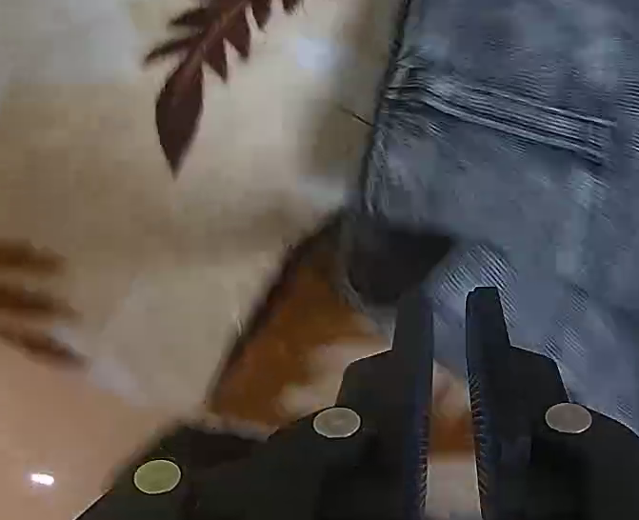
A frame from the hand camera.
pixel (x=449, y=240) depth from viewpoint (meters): 0.18
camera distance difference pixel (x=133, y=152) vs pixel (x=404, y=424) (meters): 0.10
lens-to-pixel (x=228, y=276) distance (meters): 0.19
